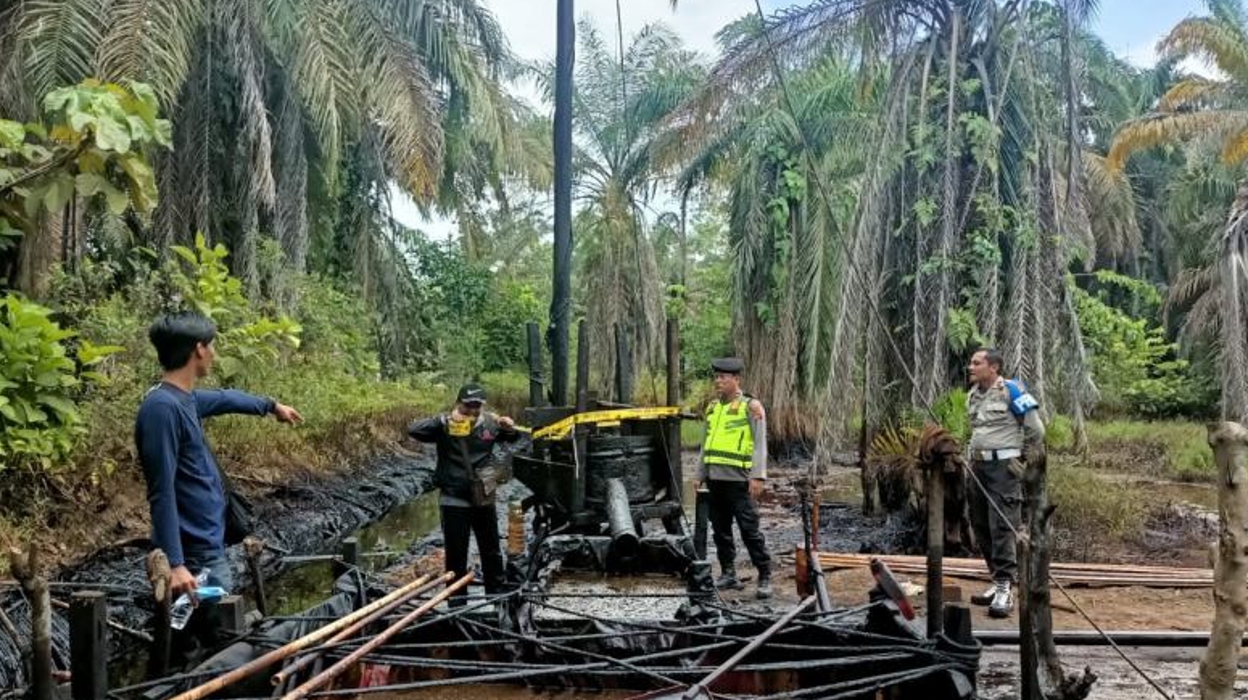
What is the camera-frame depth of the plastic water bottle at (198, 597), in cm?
428.7
